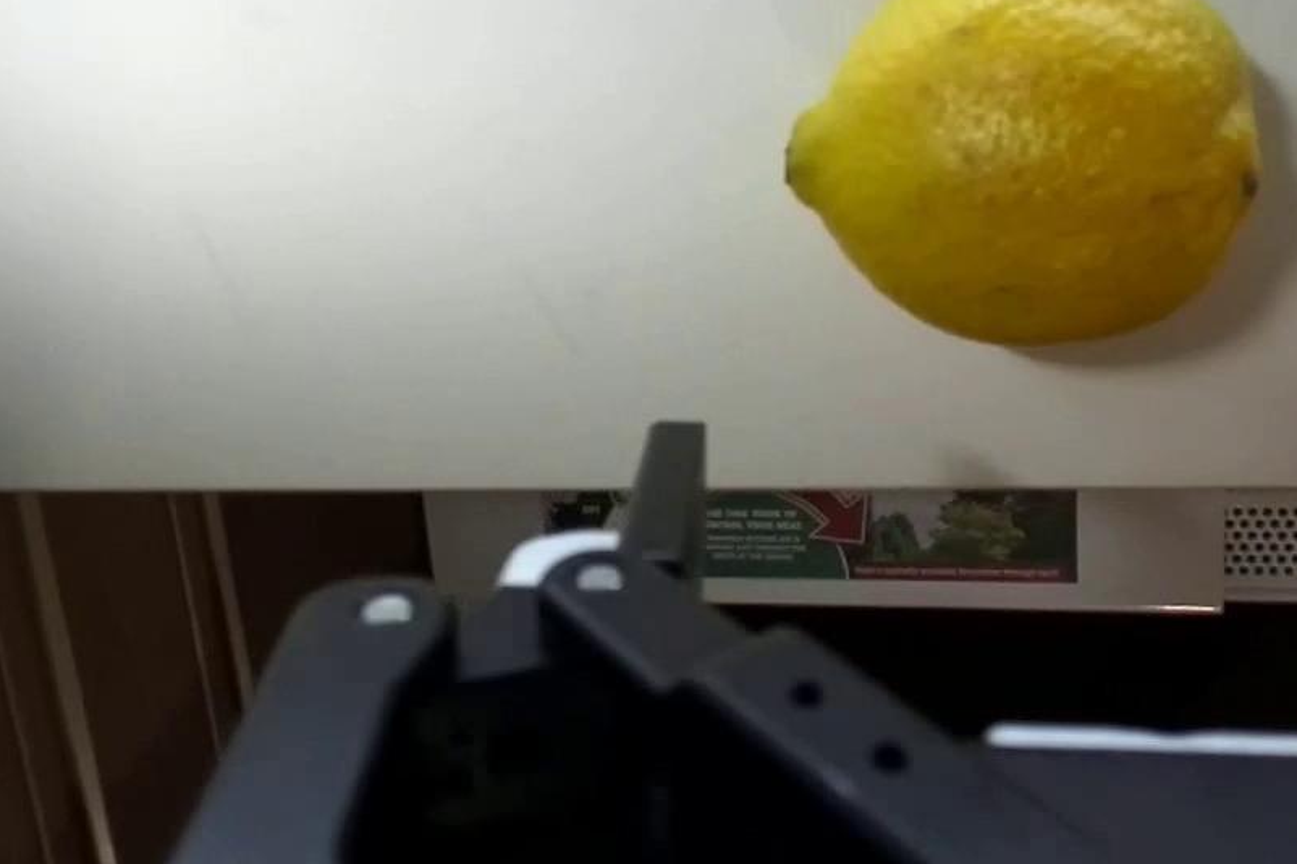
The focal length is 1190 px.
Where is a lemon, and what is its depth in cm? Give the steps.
Pixel: (1021, 149)
Opposite edges: (871, 23), (1213, 268)
Size in pixels = sqrt((1213 - 871)**2 + (268 - 23)**2) = 421 px
Actual size ~ 6.7 cm
Distance = focal length * actual size / size in pixels = 1190 * 6.7 / 421 = 18.9 cm
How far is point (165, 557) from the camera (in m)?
0.778
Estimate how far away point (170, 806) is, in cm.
77.0
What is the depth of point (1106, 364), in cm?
24.0
